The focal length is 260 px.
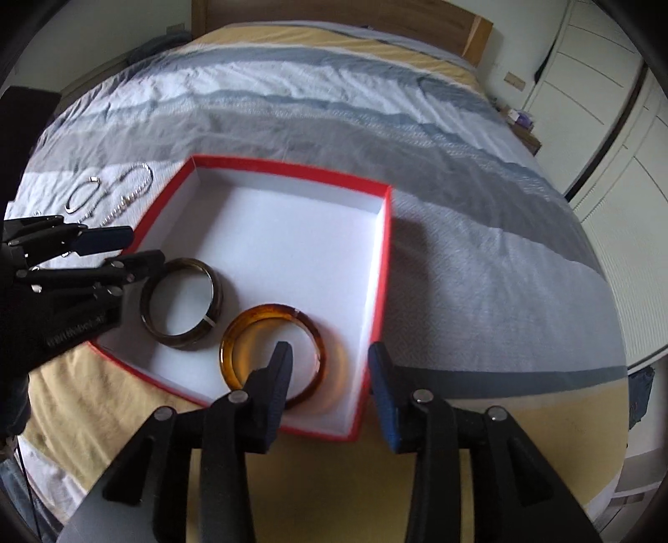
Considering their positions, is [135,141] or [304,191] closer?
[304,191]

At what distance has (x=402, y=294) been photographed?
0.679ft

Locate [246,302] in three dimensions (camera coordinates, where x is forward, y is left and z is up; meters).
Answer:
(0.190, 0.065, -0.017)

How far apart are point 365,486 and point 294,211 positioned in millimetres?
239

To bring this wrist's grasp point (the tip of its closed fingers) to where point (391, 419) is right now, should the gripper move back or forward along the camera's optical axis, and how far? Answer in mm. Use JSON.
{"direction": "back", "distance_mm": 55}

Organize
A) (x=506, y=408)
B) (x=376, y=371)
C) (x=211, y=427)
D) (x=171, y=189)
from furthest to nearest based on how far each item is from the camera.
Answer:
(x=171, y=189)
(x=506, y=408)
(x=376, y=371)
(x=211, y=427)

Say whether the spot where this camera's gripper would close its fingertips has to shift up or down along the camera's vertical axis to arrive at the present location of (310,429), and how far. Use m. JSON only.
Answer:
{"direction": "down", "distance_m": 0.062}

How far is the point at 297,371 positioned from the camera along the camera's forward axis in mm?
171

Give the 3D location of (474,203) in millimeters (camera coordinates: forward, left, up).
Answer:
(289, -190, 102)

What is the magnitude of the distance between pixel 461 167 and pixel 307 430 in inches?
15.51

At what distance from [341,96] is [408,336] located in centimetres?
47.8

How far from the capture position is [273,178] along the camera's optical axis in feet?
0.765

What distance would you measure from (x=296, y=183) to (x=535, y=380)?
1.014 feet

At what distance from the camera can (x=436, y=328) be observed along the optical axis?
19.5cm

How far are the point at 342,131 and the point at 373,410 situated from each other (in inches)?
13.88

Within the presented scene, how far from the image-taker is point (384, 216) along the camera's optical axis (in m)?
0.207

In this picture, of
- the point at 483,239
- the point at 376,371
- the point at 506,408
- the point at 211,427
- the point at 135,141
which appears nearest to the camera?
the point at 211,427

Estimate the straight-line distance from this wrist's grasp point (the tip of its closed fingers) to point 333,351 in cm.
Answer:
5.2

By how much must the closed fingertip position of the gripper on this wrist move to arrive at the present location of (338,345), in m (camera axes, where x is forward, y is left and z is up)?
(0.052, -0.005, -0.010)

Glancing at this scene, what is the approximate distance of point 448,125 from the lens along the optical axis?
43.9 centimetres

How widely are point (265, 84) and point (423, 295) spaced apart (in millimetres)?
531

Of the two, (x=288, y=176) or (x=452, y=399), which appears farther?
(x=288, y=176)

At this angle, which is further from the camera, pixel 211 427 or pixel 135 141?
pixel 135 141

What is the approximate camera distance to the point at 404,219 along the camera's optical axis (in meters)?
0.247

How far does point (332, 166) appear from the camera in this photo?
27.8 cm

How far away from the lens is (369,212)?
0.801ft

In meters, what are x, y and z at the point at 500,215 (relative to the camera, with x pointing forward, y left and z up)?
(0.290, -0.235, 0.091)
